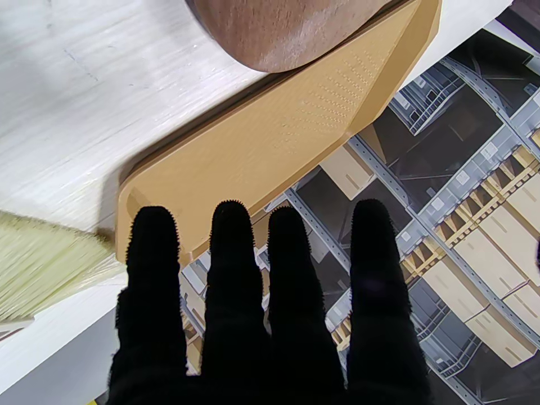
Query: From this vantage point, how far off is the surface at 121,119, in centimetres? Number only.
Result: 15.5
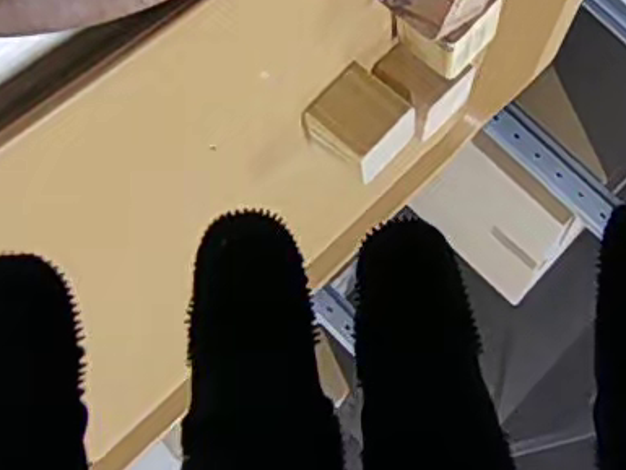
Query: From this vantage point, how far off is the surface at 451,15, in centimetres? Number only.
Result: 27.8
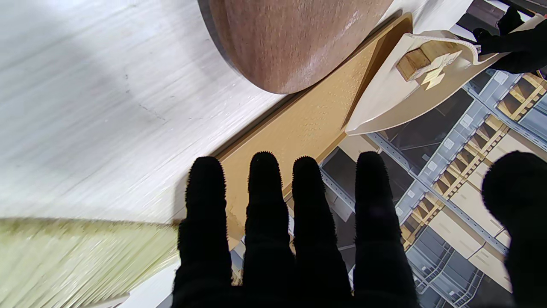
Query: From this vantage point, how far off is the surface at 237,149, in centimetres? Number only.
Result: 21.4
